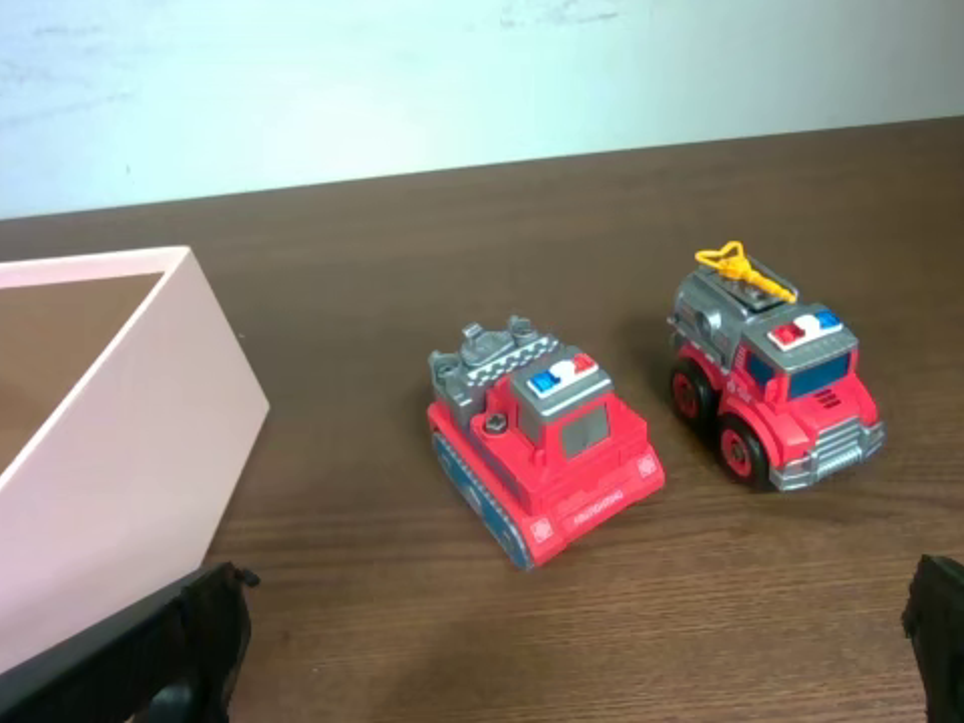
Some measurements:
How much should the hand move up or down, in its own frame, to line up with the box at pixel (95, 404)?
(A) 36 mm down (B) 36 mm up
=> A
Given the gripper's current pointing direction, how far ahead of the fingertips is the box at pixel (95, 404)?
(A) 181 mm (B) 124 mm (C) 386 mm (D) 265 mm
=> B
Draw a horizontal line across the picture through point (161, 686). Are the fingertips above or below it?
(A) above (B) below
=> A
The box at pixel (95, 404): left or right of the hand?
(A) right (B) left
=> B
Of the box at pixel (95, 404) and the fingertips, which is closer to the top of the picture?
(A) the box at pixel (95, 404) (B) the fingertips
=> A
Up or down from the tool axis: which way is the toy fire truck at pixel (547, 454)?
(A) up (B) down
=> B
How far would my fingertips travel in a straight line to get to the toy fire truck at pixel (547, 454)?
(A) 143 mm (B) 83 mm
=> A
